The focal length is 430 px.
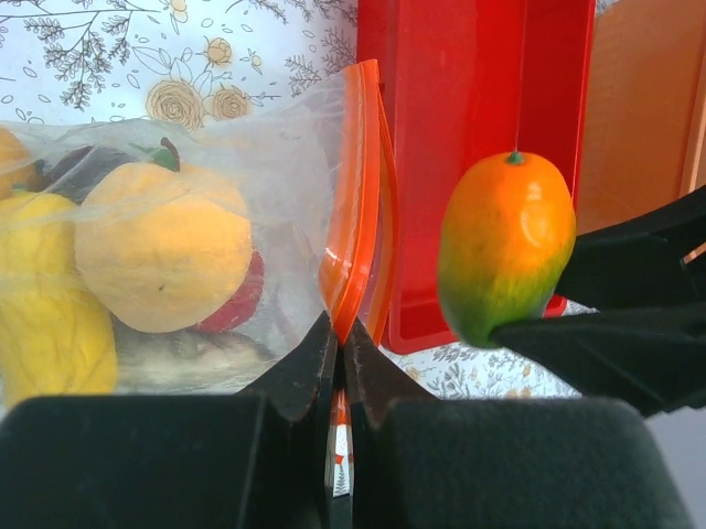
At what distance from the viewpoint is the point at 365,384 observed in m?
0.08

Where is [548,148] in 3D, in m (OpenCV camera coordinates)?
(0.242, -0.143, 0.509)

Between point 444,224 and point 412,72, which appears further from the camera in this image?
point 412,72

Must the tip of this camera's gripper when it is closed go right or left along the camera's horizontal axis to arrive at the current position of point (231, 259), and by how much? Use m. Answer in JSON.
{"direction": "left", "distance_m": 0.054}

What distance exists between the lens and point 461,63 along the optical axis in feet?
1.52

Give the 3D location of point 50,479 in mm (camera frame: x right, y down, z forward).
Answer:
(-20, 14, 29)

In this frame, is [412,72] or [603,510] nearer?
[603,510]

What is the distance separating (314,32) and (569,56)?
0.31 meters

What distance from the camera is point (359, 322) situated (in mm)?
126

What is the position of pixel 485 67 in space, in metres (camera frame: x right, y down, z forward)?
(0.161, -0.229, 0.489)

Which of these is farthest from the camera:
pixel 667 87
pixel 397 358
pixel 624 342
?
pixel 667 87

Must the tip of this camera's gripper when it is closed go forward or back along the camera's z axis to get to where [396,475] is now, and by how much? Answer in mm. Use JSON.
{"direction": "back", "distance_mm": 118}

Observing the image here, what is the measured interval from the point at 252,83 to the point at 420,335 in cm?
24.6

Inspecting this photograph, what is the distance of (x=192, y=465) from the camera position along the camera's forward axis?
0.03 meters

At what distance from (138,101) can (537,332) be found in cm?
28.4

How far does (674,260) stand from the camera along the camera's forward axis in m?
0.22

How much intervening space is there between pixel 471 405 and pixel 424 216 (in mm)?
437

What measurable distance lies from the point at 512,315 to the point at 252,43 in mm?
277

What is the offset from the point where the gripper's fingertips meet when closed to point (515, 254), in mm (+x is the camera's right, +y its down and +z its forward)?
(74, -24, 33)

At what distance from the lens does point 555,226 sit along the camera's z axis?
0.18 metres

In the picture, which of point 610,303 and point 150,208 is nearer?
point 150,208

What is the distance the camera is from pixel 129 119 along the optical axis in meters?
0.29

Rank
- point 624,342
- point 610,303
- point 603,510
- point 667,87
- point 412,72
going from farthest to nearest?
point 667,87
point 412,72
point 610,303
point 624,342
point 603,510

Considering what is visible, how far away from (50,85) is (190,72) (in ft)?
0.29

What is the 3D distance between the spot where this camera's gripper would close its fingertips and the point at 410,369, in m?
0.35

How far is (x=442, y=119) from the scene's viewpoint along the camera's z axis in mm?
458

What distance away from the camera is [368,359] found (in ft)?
0.32
